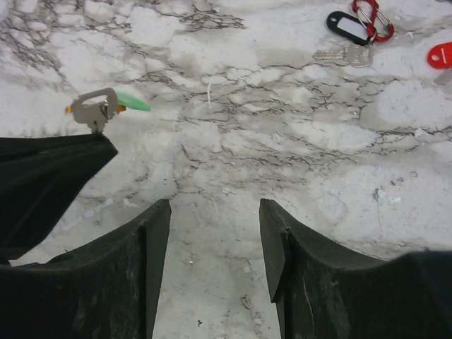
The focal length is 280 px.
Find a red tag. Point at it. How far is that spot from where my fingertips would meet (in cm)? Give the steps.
Where the fingertips would meet: at (214, 205), depth ≈ 14.9 cm
Red tag: at (440, 54), depth ≈ 24.1 cm
Ahead = object depth - fingertip depth = 24.1 - 14.9 = 9.2 cm
Right of the fingertips ≈ 19.3 cm
Down from the fingertips ≈ -12.0 cm
Distance = sqrt(ahead^2 + right^2 + down^2) = sqrt(9.2^2 + 19.3^2 + (-12.0)^2) = 24.5 cm
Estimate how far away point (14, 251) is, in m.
0.154
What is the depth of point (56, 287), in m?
0.048
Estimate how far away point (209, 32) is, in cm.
28.0
